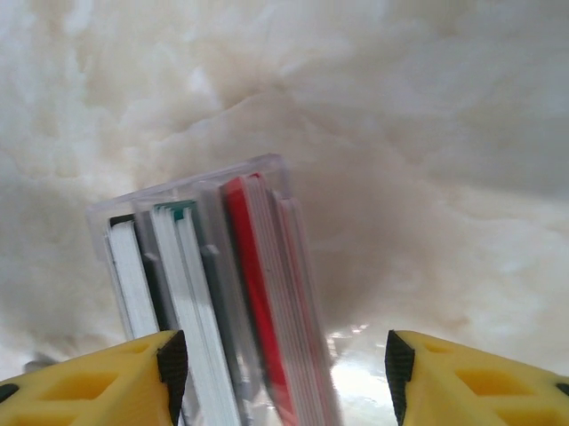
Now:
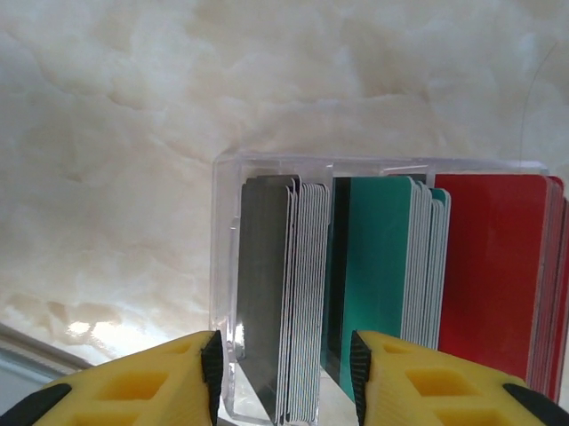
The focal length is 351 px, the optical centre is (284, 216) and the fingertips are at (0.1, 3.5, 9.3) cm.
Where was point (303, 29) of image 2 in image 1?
[161, 66]
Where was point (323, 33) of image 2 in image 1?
[176, 62]
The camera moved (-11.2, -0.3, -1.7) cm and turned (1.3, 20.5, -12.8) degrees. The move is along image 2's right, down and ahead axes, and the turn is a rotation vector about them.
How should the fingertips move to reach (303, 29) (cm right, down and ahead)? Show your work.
Match in image 1: (161, 66)
Lens distortion: small
Corrected for the turn = (161, 66) rotated by (-1.3, -20.5, 12.8) degrees = (43, 3)
Parallax in x = 43 - 303 = -260 px
Pixels from centre = 43 - 284 = -241 px
Depth = (focal length · move right - pixels from centre · move ahead) / parallax = (351 · (-11.2) - (-241) · (-1.7)) / (-260) = (-3931.2 - 409.7) / (-260) = -4340.9 / (-260) = 16.7 cm
Right of the camera = (x - centre x) · depth / focal length = (303 - 284) · 16.7 / 351 = 0.9 cm
Down from the camera = (y - centre y) · depth / focal length = (29 - 216) · 16.7 / 351 = -8.9 cm
From the fingertips = (right, down, depth) - fingertips = (0.9, -8.9, 16.7) - (0.1, 3.5, 9.3) = (0.8, -12.4, 7.4) cm
Would the fingertips close on that exact spot? no
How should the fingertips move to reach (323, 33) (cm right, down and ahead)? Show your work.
Match in image 1: (176, 62)
Lens distortion: small
Corrected for the turn = (176, 62) rotated by (-1.3, -20.5, 12.8) degrees = (64, 6)
Parallax in x = 64 - 323 = -259 px
Pixels from centre = 64 - 284 = -220 px
Depth = (focal length · move right - pixels from centre · move ahead) / parallax = (351 · (-11.2) - (-220) · (-1.7)) / (-259) = (-3931.2 - 374) / (-259) = -4305.2 / (-259) = 16.6 cm
Right of the camera ≈ 1.8 cm
Down from the camera ≈ -8.8 cm
From the fingertips = (right, down, depth) - fingertips = (1.8, -8.8, 16.6) - (0.1, 3.5, 9.3) = (1.7, -12.3, 7.3) cm
Would the fingertips close on that exact spot? no
